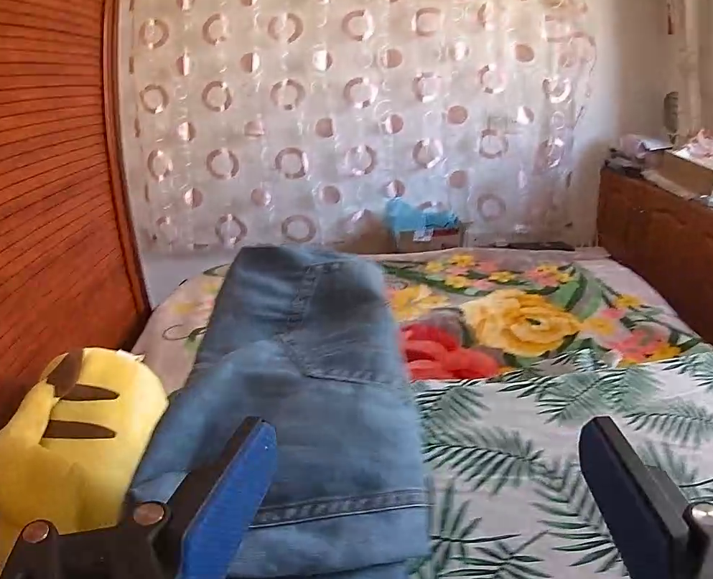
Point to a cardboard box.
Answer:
[424, 237]

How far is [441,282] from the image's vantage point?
1257 millimetres

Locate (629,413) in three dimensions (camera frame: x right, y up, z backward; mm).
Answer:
(257, -119, -355)

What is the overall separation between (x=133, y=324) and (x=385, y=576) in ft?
3.60

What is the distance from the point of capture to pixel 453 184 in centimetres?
202.3

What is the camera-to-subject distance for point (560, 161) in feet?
6.42

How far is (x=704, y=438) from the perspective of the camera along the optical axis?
0.30 meters

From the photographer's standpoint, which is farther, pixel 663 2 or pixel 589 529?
pixel 663 2

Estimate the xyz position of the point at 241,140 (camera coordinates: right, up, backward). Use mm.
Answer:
(-531, 662, -1884)

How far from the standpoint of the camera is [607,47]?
175.2 centimetres

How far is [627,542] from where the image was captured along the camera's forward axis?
72 mm

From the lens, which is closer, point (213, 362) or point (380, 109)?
point (213, 362)

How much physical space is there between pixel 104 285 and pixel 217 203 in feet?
3.60

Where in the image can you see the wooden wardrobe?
(8, 151)

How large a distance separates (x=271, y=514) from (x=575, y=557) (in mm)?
204

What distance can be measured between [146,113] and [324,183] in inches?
36.49

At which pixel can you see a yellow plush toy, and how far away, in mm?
(65, 438), 450 mm

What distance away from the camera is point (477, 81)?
1.82 meters

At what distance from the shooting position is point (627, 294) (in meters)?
1.14
